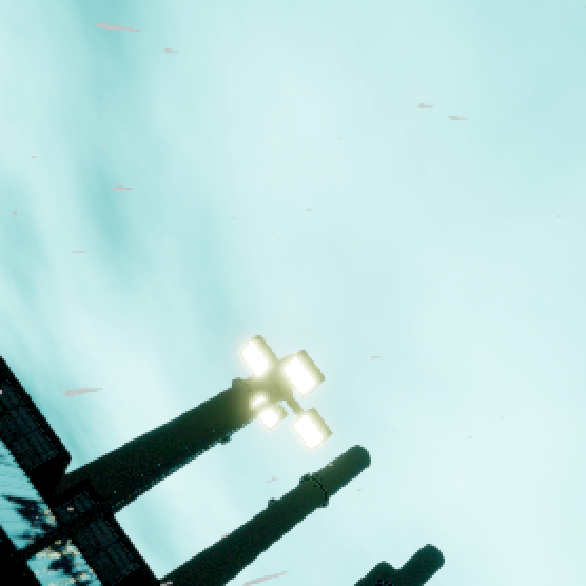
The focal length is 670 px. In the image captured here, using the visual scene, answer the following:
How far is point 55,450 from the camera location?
28.7 meters

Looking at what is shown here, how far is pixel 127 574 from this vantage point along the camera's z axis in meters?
26.9

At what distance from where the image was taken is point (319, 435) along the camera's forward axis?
1269 cm

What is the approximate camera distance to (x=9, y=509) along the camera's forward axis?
19945 mm

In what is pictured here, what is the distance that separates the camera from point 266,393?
13676 millimetres

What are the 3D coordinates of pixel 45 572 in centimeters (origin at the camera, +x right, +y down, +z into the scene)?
(-730, 827, 1872)

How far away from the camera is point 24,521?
20.4 m

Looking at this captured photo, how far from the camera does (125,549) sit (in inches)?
1082

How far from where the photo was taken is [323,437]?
12.6 meters

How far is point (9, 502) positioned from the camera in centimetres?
2041
